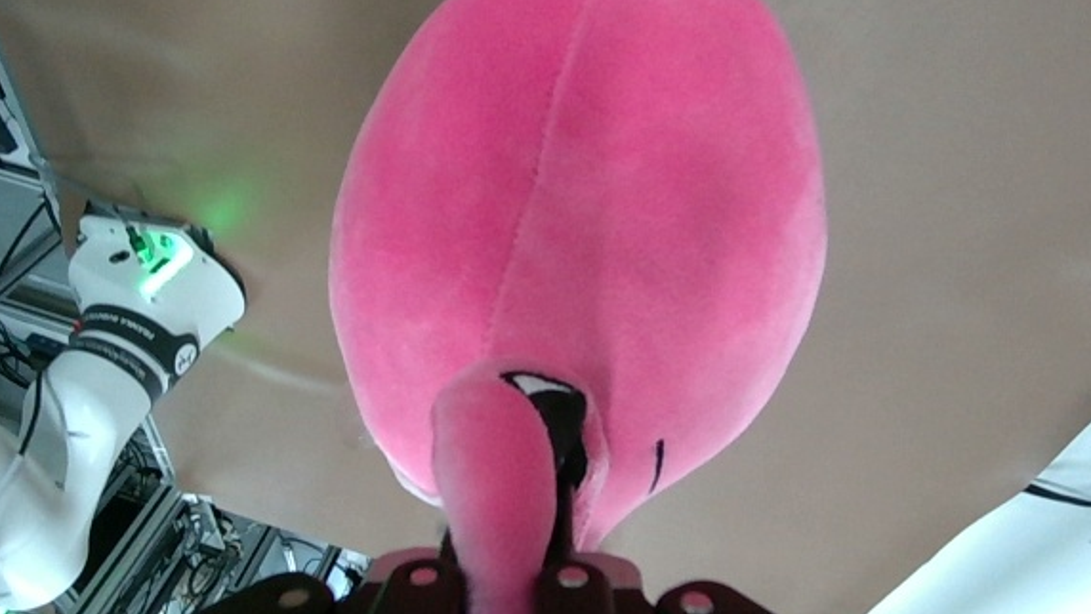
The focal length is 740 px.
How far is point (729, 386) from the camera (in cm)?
18.6
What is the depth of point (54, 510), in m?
0.725
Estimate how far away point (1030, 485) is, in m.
0.826
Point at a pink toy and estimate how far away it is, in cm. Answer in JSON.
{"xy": [596, 210], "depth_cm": 18.0}
